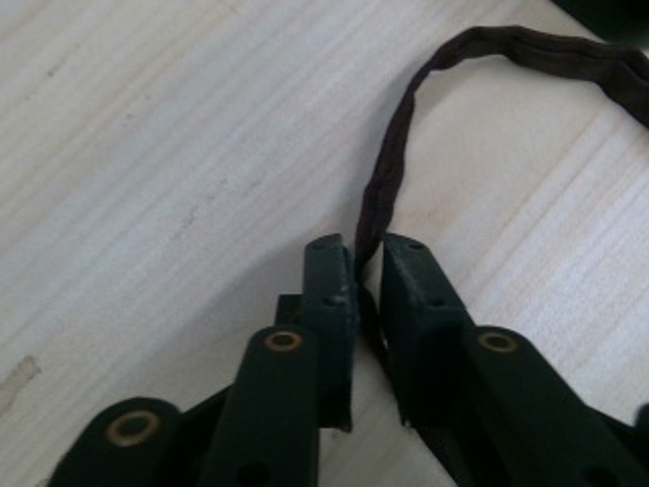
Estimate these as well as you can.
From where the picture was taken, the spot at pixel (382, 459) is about 11 cm away.
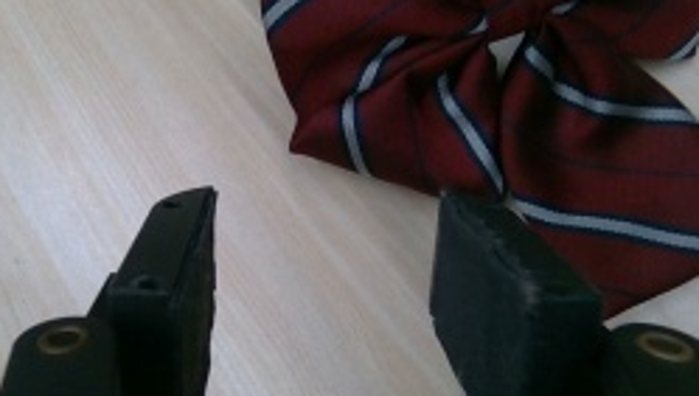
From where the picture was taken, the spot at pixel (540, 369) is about 8 cm away.
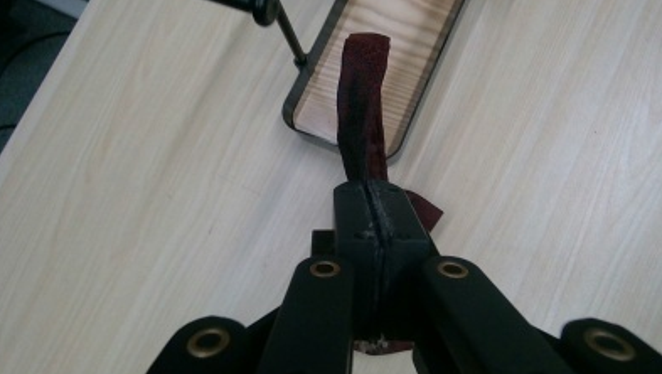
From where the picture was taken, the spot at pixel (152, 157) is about 34 cm away.
